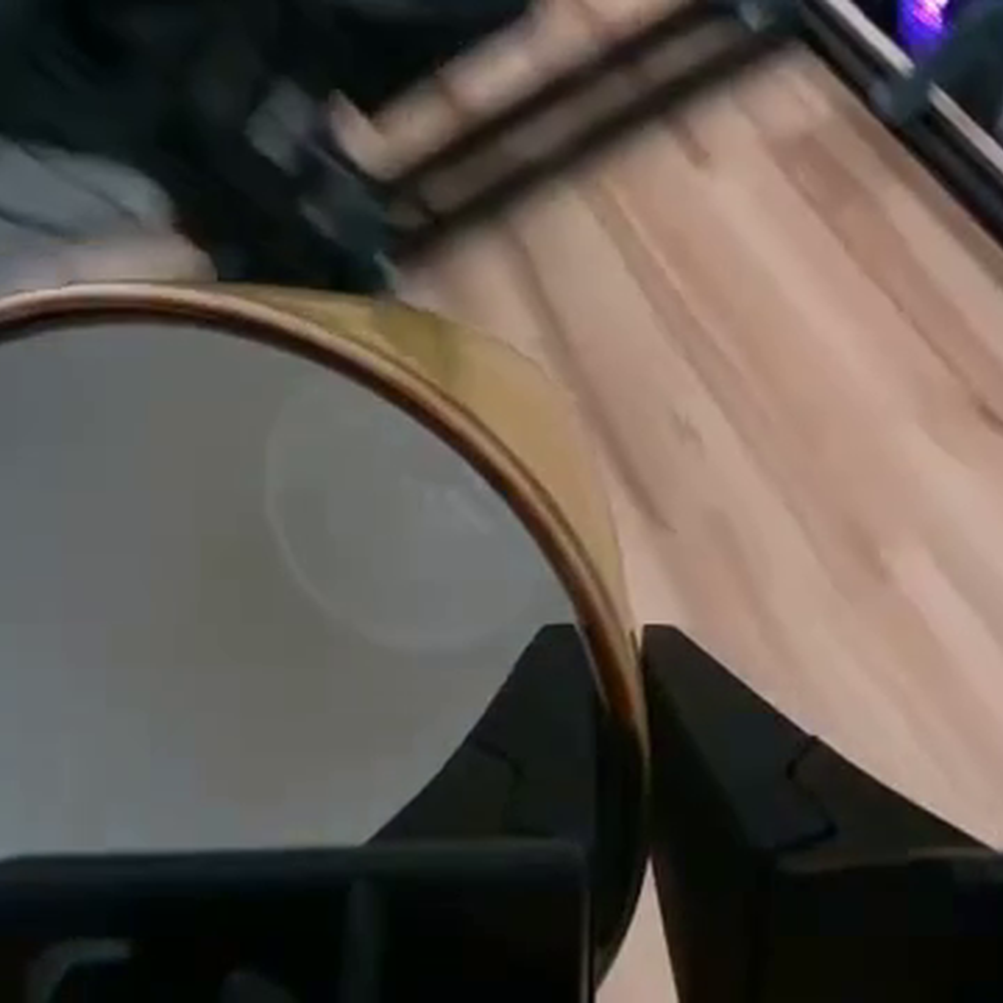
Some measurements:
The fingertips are 360 millimetres off the tabletop.
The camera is 467 millimetres above the tabletop.
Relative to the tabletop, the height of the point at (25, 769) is 353 millimetres.
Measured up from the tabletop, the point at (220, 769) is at 338 millimetres.
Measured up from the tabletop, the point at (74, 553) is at 362 millimetres.
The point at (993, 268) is 0 millimetres above the tabletop.
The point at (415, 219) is 16 millimetres above the tabletop.
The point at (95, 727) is 348 millimetres above the tabletop.
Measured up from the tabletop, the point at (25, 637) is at 359 millimetres.
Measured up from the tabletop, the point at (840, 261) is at 0 millimetres.
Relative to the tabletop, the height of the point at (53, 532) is 366 millimetres.
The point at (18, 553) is 367 millimetres above the tabletop.
